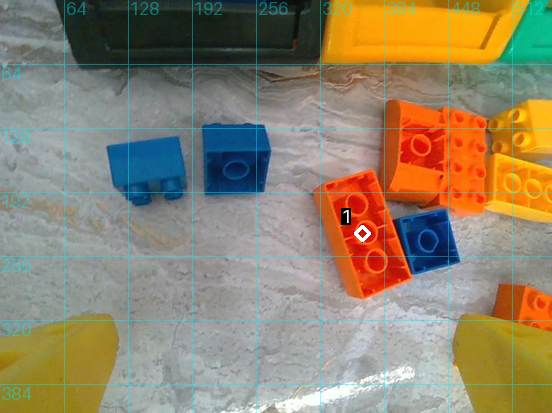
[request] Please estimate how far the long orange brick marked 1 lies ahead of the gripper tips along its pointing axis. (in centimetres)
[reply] 9.3
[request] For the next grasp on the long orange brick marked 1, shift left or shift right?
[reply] right
